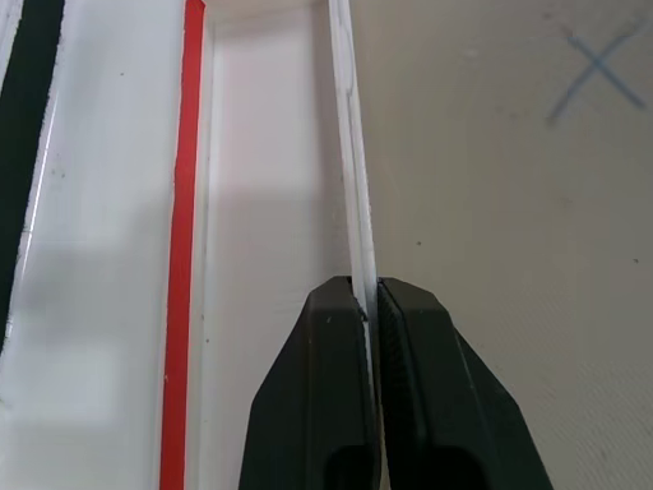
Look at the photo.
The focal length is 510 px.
Measured in 3D, the distance from the spot at (528,448) to the pencil case at (88,378) is 8.9cm.
The camera is separated from the pencil case at (88,378) by 10.7cm.
In camera coordinates, the spot at (251,163) has a depth of 12.7cm.
The camera sees the spot at (277,126) at a depth of 13.0cm.
The camera is separated from the spot at (230,329) by 10.8cm.
Of the spot at (528,448) and the spot at (19,68), nearest the camera position is the spot at (528,448).
